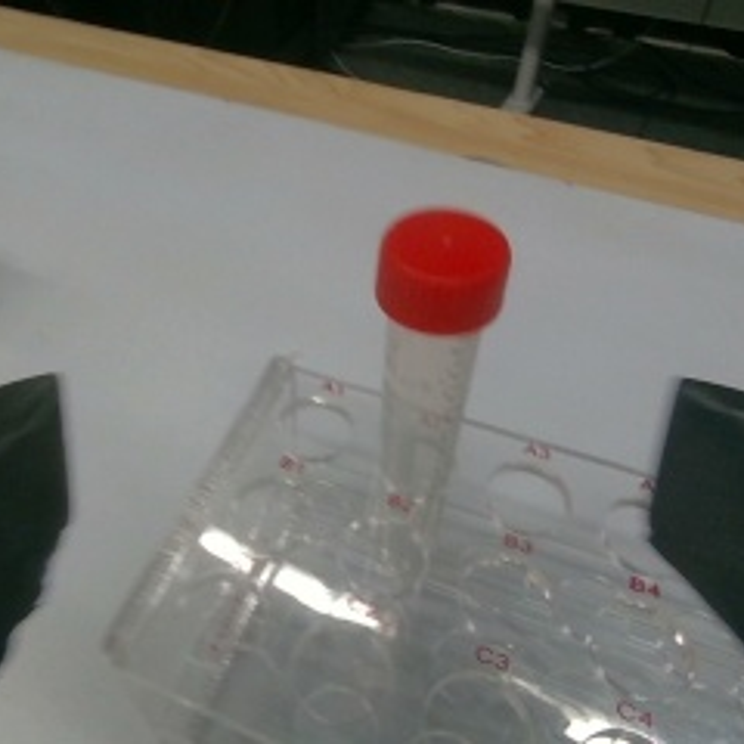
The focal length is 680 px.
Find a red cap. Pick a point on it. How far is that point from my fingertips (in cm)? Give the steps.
Where the fingertips would meet: at (343, 410), depth ≈ 11.2 cm
Red cap: at (444, 255), depth ≈ 10.5 cm
Ahead = object depth - fingertip depth = 10.5 - 11.2 = -0.7 cm
Right of the fingertips ≈ 1.5 cm
Down from the fingertips ≈ -2.4 cm
Total distance = √(ahead² + right² + down²) = √((-0.7)² + 1.5² + (-2.4)²) = 2.9 cm
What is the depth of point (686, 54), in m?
1.774
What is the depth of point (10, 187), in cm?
34.9
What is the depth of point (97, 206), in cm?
33.6
